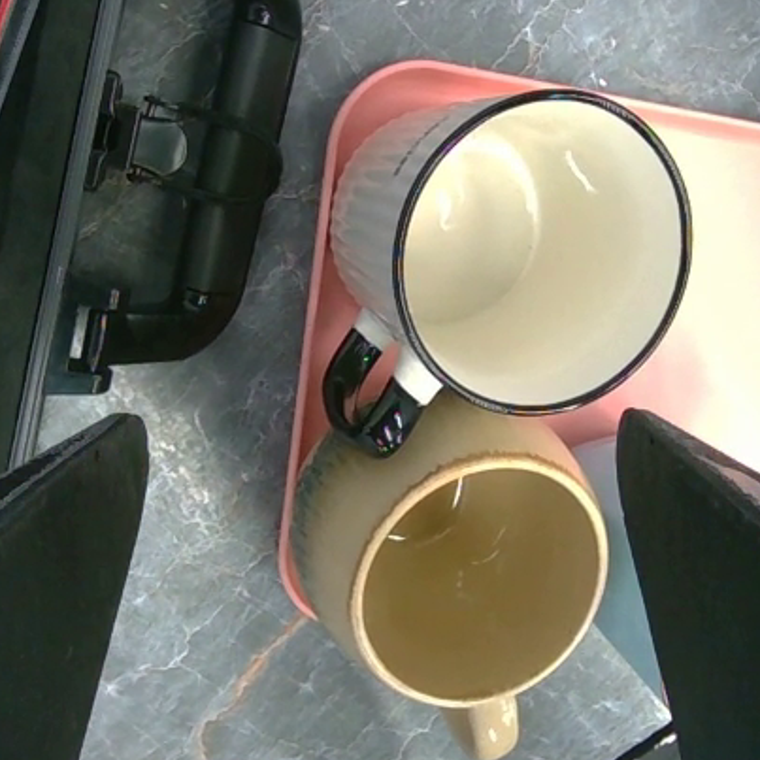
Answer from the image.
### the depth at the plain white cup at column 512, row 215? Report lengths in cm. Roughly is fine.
Approx. 31 cm

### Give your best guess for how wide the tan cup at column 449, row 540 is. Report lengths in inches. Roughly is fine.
Approx. 4 in

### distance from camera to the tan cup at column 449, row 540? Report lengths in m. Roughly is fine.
Approx. 0.32 m

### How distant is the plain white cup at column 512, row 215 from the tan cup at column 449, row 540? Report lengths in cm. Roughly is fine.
Approx. 13 cm

